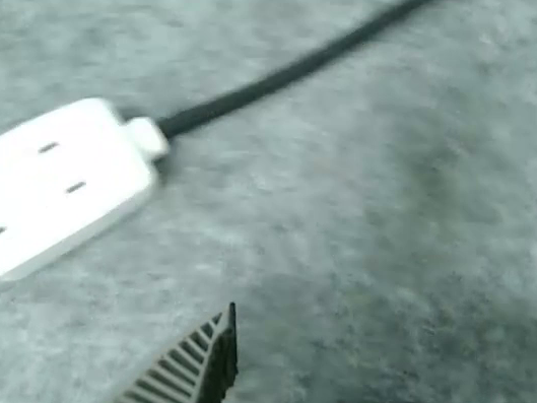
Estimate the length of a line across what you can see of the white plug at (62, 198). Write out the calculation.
Physical span ≈ 3.2 cm
Opposite edges: (23, 123), (85, 240)
Span in the image = sqrt((85 - 23)^2 + (240 - 123)^2) = 132 px
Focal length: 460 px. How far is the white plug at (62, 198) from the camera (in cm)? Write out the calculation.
Depth = focal length * physical span / span in the image = 460 * 3.2 / 132 = 11.2 cm
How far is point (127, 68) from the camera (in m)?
0.138
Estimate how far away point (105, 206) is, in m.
0.117
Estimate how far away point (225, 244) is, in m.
0.138
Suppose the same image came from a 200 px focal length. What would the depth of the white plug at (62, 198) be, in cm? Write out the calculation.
Depth = focal length * physical span / span in the image = 200 * 3.2 / 132 = 4.8 cm
